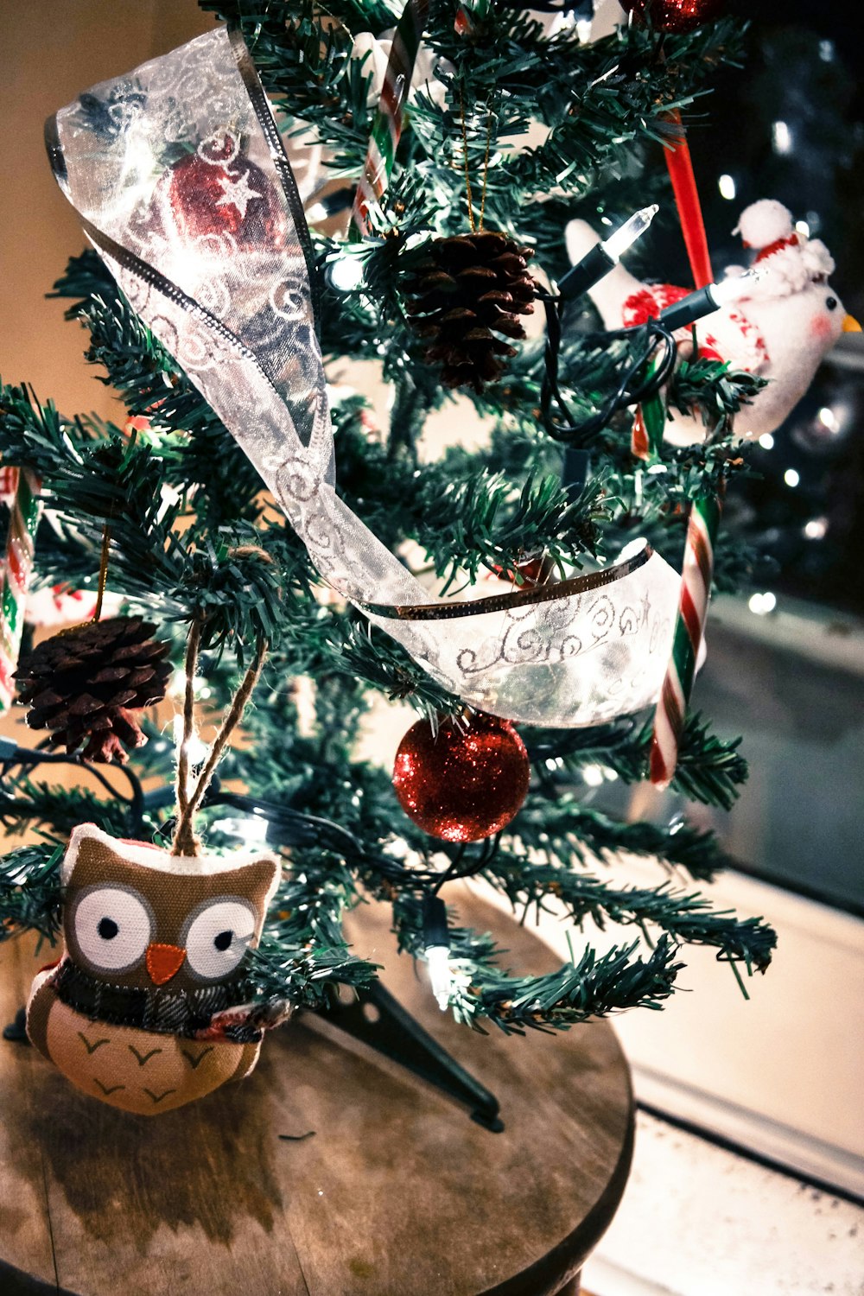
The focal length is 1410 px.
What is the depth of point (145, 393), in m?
0.485
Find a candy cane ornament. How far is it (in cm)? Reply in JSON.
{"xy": [684, 637], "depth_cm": 52.3}
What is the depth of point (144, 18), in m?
0.641
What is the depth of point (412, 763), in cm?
52.1
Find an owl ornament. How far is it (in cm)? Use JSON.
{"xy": [152, 972], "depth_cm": 48.1}
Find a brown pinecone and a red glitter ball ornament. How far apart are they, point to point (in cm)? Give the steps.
Brown pinecone: pixel (470, 305), depth: about 44.3 cm
Red glitter ball ornament: pixel (461, 777), depth: about 51.2 cm
Difference across the image: about 15.4 cm
Depth difference = 51.2 - 44.3 = 6.9 cm
Total distance = sqrt(difference across the image^2 + depth difference^2) = sqrt(15.4^2 + 6.9^2) = 16.9 cm
